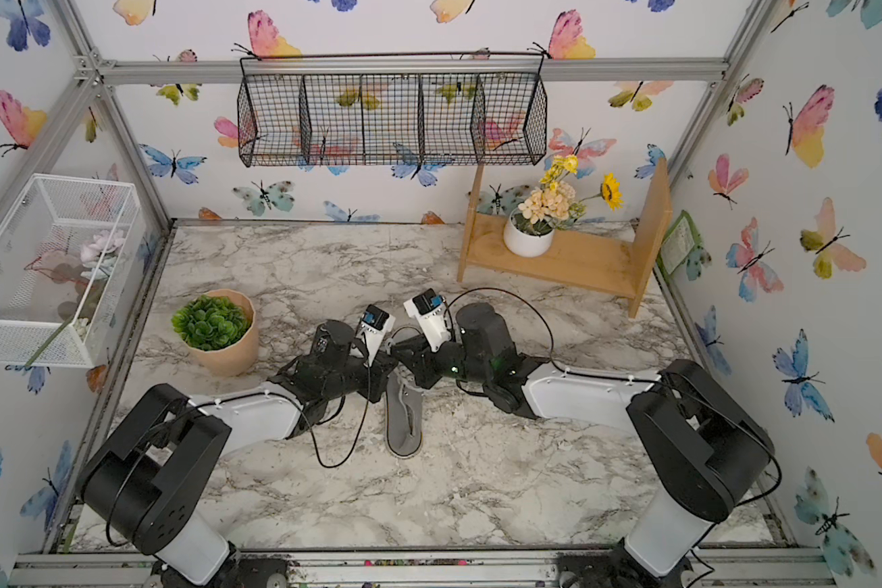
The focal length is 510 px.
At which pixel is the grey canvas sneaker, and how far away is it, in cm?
(404, 405), 89.2 cm
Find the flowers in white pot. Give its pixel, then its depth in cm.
(554, 205), 92.4 cm
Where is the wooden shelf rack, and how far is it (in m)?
(620, 261), 1.065 m
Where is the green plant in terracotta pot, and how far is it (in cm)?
(220, 326), 90.5 cm
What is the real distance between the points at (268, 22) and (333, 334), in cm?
58.4
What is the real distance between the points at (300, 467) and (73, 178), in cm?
58.1
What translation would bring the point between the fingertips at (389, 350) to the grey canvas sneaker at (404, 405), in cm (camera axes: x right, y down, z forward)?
2.6, 9.8, 1.4
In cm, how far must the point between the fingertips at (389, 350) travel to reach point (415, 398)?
10.2
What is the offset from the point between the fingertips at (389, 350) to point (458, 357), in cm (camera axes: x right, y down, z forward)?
10.3, -0.5, -10.3
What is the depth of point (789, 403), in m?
0.847
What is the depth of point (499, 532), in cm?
80.5
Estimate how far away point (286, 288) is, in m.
1.115
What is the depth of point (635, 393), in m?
0.524
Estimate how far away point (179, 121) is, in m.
1.054
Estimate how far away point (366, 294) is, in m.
1.102
